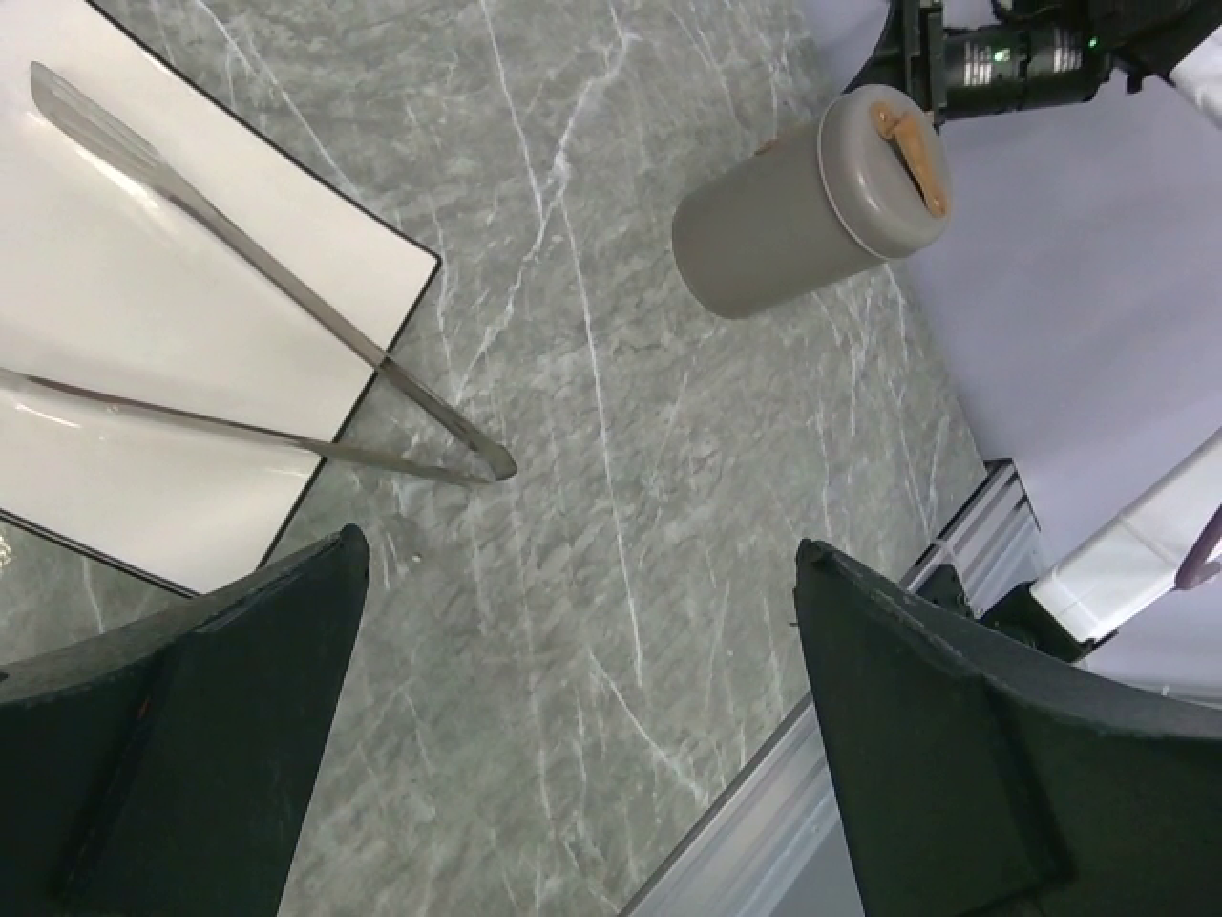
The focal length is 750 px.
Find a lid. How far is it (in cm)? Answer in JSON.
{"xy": [875, 176], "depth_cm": 44.2}
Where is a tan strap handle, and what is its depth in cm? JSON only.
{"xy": [898, 128], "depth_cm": 44.3}
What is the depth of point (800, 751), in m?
0.57
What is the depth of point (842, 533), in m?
0.63
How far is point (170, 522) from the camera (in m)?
0.33
